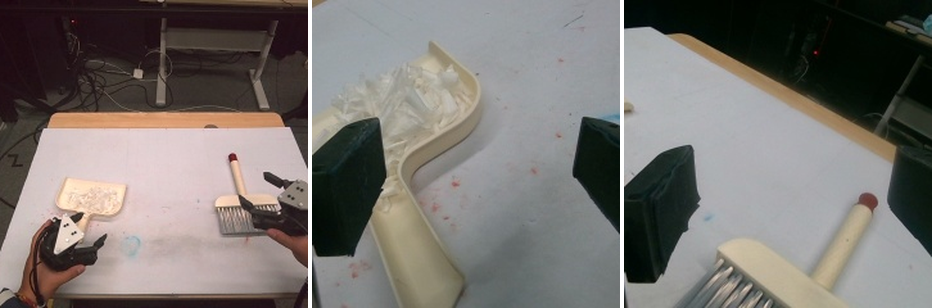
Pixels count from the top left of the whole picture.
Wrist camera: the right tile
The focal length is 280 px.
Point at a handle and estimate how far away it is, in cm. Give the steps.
Position in the image: (842, 241)
Edge pixels: (836, 233), (857, 245)
Size in pixels = √((857 − 836)² + (245 − 233)²) = 24 px
Physical size ≈ 2.2 cm
Depth = focal length × physical size ÷ size in pixels = 280 × 2.2 ÷ 24 = 25.7 cm
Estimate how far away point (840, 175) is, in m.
0.373
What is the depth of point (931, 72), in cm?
146.3
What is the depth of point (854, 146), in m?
0.437
